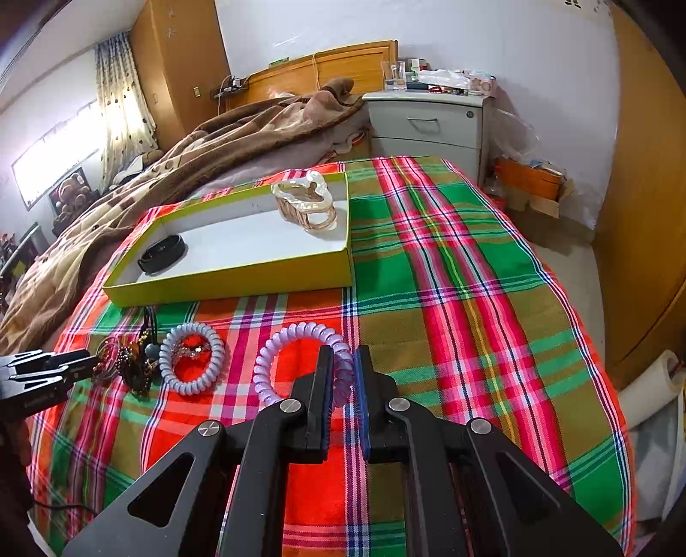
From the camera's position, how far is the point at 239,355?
0.547 ft

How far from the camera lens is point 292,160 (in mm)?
657

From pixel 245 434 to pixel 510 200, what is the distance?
3.704 feet

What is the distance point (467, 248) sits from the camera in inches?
8.03

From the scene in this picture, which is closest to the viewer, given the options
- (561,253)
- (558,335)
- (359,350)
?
(359,350)

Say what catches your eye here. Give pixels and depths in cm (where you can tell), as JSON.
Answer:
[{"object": "lilac coil hair tie", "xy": [270, 353]}, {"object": "plaid cloth", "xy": [450, 274], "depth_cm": 18.7}, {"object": "grey nightstand", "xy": [429, 124], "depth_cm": 68.6}]

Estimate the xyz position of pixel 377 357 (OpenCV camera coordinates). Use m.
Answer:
(0.021, 0.041, 0.152)

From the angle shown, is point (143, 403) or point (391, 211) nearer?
point (143, 403)

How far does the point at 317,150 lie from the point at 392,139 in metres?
0.279

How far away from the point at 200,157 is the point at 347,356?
696mm

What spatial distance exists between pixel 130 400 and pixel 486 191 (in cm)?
109.8

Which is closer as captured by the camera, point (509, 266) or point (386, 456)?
point (386, 456)

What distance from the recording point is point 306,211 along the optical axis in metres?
0.227

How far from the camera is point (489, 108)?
64.8 cm

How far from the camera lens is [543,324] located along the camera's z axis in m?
0.141

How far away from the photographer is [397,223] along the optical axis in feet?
0.811

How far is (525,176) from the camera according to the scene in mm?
767

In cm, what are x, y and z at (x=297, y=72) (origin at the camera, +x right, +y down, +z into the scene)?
(-25.6, -126.6, 115.1)
